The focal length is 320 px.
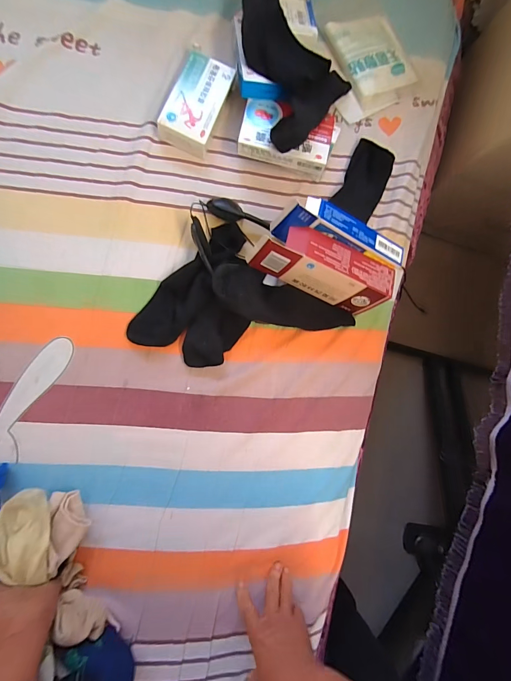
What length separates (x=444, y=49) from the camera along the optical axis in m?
0.575

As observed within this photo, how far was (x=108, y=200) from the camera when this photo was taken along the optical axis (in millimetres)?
462

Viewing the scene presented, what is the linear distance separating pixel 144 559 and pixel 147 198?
0.497 metres

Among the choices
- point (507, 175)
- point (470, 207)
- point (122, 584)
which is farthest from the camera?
point (470, 207)

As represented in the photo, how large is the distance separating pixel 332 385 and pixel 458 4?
770 mm

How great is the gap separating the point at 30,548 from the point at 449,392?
900 millimetres

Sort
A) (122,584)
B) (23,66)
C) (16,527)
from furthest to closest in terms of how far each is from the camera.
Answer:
(23,66), (122,584), (16,527)

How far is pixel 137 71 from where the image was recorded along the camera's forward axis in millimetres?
493

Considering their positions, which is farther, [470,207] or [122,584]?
[470,207]

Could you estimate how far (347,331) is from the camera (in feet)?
1.587

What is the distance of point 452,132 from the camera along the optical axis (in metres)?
0.816

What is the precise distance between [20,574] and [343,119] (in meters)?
0.754

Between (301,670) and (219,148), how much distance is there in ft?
2.137

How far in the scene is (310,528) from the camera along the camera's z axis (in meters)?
0.456

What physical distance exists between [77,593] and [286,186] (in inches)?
24.37

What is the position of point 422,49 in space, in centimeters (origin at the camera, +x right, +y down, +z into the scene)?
(29.4, -51.4, 56.9)

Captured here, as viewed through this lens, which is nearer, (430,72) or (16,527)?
(16,527)

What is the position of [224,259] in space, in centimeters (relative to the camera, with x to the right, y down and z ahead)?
(-4.4, -11.4, 45.7)

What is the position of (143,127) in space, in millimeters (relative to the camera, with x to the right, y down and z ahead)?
(-166, -315, 477)

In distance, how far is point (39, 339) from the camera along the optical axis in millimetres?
434

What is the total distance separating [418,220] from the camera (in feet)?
2.079

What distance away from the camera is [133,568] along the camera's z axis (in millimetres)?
421
